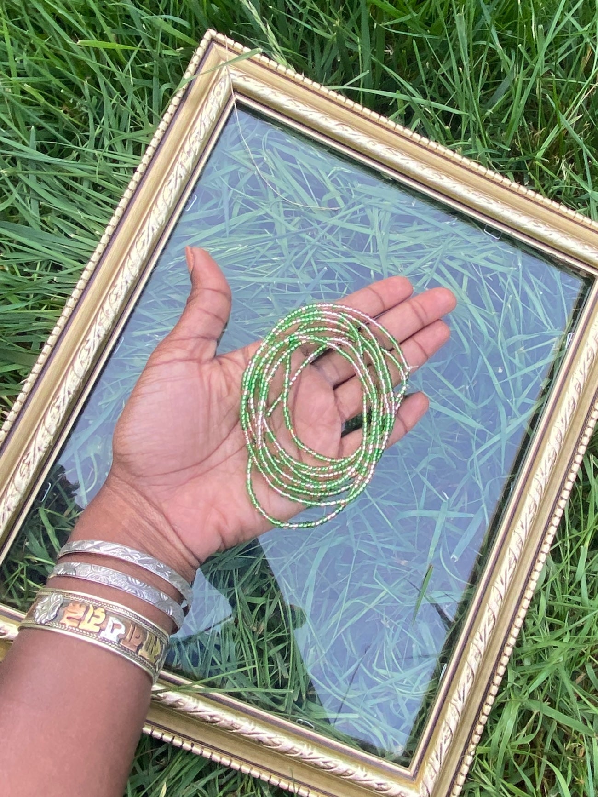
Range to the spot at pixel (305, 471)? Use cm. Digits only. 44.2
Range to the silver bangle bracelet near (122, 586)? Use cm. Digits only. 40.1
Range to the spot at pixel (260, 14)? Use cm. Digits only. 47.7
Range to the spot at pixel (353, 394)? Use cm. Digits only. 45.6
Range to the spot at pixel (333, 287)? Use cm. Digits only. 46.5
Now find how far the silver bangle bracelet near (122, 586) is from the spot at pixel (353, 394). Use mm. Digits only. 145
